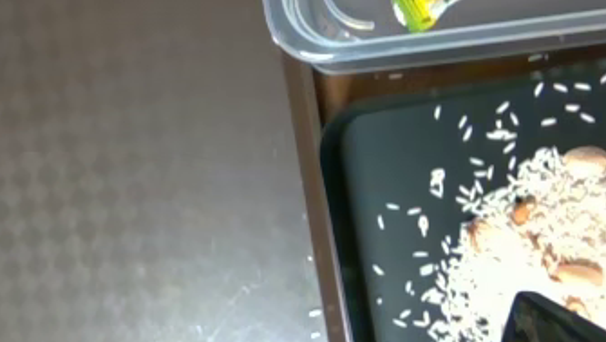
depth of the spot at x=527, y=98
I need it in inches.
Its depth is about 11.5 in.
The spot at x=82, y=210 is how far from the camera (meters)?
Approximately 0.319 m.
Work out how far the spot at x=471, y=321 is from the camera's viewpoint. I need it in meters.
Maybe 0.308 m.
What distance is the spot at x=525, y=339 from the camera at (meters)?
The depth is 0.097 m.
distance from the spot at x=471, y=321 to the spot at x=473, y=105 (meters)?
Close to 0.105 m.
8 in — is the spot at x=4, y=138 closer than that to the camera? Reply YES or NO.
NO
